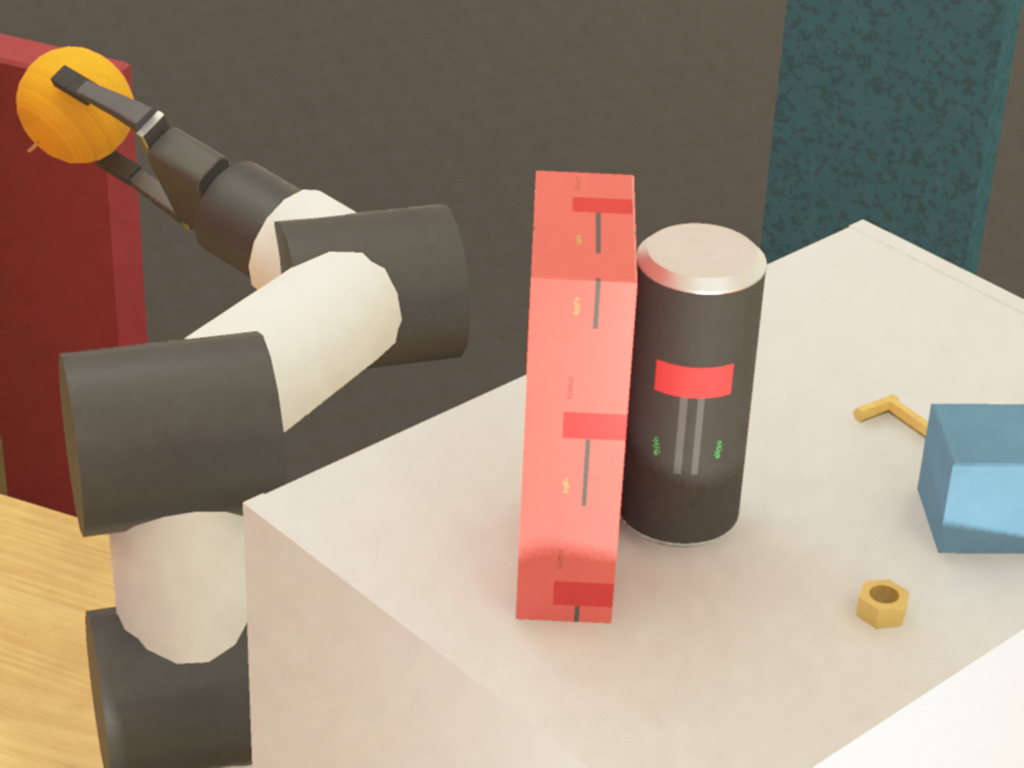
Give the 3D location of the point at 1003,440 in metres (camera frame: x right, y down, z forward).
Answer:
(0.210, 0.024, 0.965)

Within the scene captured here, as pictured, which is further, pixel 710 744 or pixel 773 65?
pixel 773 65

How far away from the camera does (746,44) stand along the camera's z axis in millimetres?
4017

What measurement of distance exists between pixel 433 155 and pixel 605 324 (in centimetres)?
279.1

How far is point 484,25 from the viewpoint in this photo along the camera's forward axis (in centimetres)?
404.6

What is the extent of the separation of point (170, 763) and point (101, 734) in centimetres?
5.2

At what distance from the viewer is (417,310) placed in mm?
1430

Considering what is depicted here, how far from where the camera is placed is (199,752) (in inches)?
50.13

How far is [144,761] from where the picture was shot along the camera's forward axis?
1.266 metres

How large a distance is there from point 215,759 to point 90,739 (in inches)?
9.60

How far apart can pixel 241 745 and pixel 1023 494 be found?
1.688 feet

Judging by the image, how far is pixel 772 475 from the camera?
102.0cm

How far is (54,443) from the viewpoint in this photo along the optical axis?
2.593 m

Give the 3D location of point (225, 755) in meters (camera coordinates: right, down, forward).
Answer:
(-0.163, 0.211, 1.282)

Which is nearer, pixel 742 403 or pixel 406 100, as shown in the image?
pixel 742 403

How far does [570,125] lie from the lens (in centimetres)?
372.1

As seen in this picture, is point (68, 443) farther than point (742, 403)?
Yes
